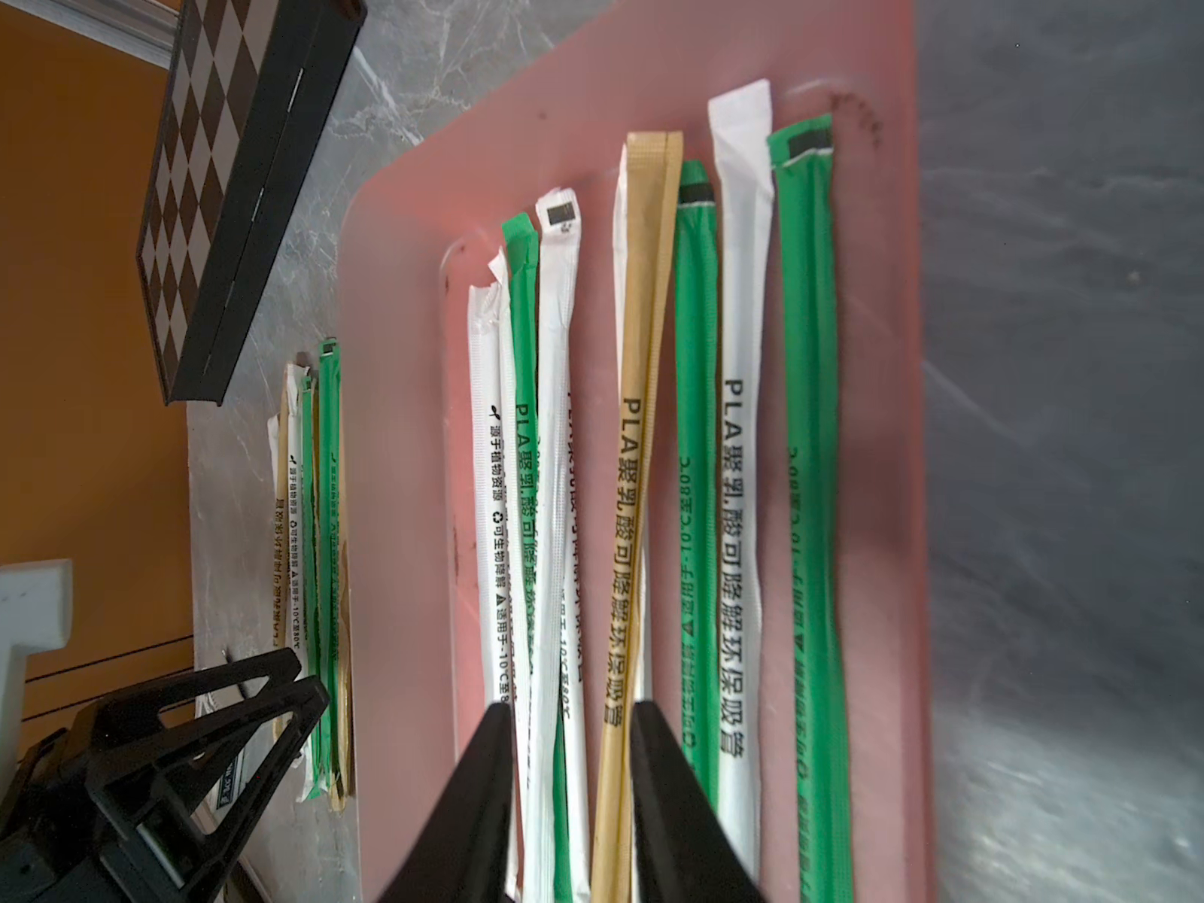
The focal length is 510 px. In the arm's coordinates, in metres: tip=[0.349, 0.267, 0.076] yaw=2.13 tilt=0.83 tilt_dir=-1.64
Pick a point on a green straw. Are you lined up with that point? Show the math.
Green straw: pixel (799, 145)
Where the gripper would land if lowered vertically: (704, 646)
Offset right in the picture ≈ 0.022 m
Offset up in the picture ≈ 0.116 m
Picture right, in the arm's axes = (cos(yaw), sin(yaw)) = (cos(2.13), sin(2.13)) = (-0.531, 0.848)
Picture up, in the arm's axes = (-sin(yaw), cos(yaw)) = (-0.848, -0.531)
Move = offset right × picture right + offset up × picture up = 0.022 × (-0.531, 0.848) + 0.116 × (-0.848, -0.531) = (-0.110, -0.043) m
Goal = tip + move = (0.349, 0.267) + (-0.110, -0.043) = (0.239, 0.224) m
Distance to move = √((-0.110)² + (-0.043)²) = 0.118 m
Lined up (within 0.02 m)? 0.118 ≥ 0.02, so no
